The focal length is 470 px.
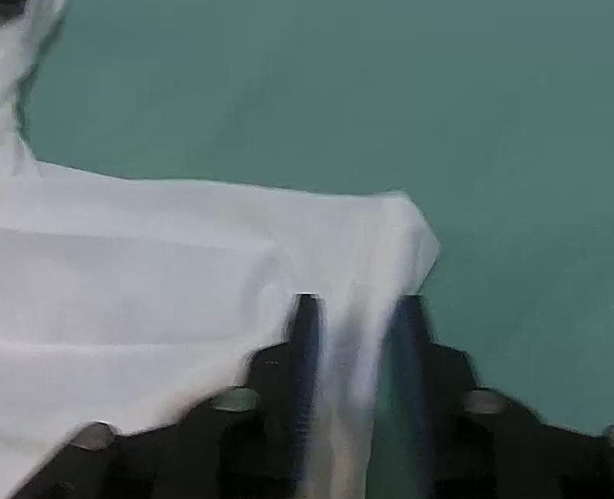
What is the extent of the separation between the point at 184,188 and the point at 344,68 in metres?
0.09

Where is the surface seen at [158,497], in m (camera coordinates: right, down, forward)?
(-0.022, 0.036, 0.059)

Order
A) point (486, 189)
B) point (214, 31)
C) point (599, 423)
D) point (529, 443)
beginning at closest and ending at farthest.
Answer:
1. point (529, 443)
2. point (599, 423)
3. point (486, 189)
4. point (214, 31)

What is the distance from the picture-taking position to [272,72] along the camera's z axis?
0.19 m

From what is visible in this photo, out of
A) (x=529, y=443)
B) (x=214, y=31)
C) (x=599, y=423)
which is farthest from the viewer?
(x=214, y=31)

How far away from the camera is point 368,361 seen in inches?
4.98

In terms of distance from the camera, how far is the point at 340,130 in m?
0.17

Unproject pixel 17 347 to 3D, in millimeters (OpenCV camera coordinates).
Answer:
(-88, 32, 122)

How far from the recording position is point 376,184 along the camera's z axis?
0.538 ft

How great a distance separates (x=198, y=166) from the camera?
0.547 ft

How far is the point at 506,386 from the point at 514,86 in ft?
0.44

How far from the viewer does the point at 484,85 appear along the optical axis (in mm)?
187

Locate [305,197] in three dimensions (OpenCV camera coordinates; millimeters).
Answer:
(-1, -17, 149)

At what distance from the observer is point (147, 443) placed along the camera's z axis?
76 mm

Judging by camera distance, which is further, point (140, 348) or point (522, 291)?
point (522, 291)

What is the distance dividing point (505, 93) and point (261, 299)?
0.14m

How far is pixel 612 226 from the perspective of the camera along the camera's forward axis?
0.510 ft

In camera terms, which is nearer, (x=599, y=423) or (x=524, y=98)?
(x=599, y=423)

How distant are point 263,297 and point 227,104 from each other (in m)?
0.09

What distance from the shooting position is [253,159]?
0.554ft

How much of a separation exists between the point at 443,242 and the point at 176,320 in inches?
3.51

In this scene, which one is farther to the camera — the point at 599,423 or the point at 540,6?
the point at 540,6

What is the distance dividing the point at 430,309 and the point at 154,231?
0.09 m
